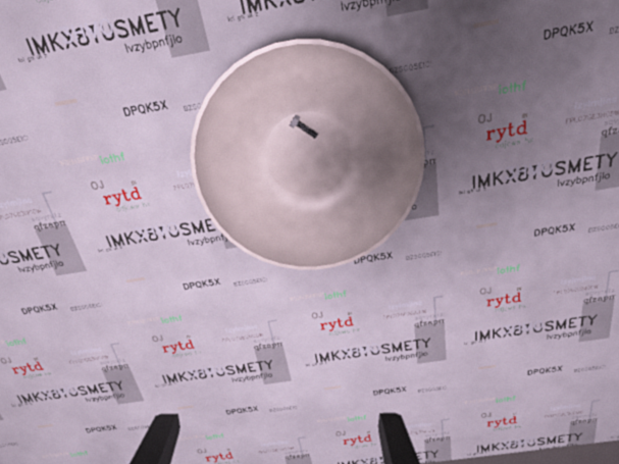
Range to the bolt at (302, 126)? 345 millimeters
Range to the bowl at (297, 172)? 367 millimeters
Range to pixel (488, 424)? 492 millimeters
